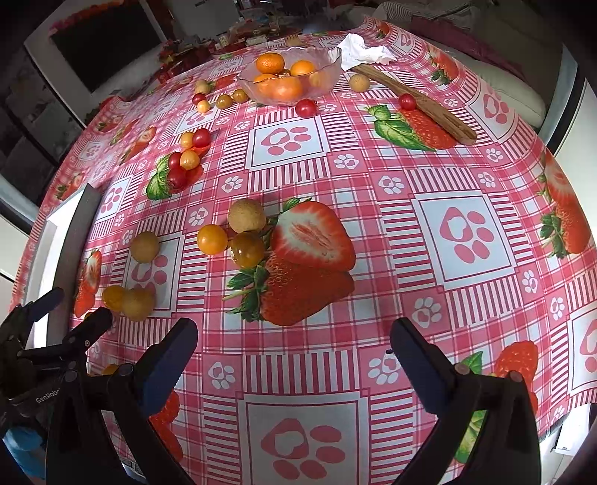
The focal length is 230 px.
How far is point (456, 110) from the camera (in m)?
0.172
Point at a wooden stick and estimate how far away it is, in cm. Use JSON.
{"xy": [432, 108], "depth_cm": 17.1}
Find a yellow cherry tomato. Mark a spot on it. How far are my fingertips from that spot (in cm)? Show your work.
Where the fingertips would meet: at (294, 318), depth ≈ 12.9 cm
Yellow cherry tomato: at (212, 240), depth ≈ 14.8 cm
Forward = object depth - fingertip depth = 14.8 - 12.9 = 1.9 cm
Right of the fingertips ≈ -5.5 cm
Down from the fingertips ≈ -4.7 cm
Distance = sqrt(forward^2 + right^2 + down^2) = sqrt(1.9^2 + (-5.5)^2 + (-4.7)^2) = 7.5 cm
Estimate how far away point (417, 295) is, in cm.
12.0
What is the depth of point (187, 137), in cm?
22.0
